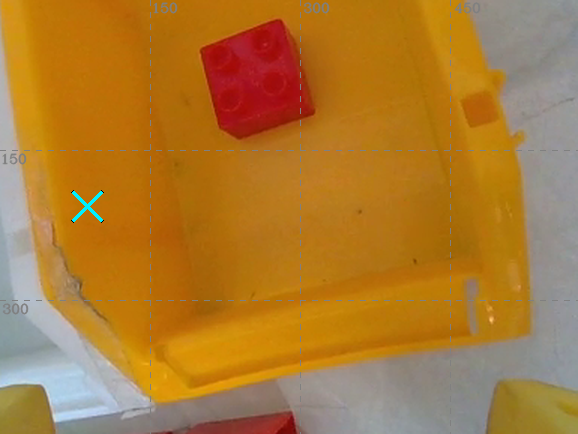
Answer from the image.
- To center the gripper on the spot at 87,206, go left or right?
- left
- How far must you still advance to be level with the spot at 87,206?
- 82 millimetres
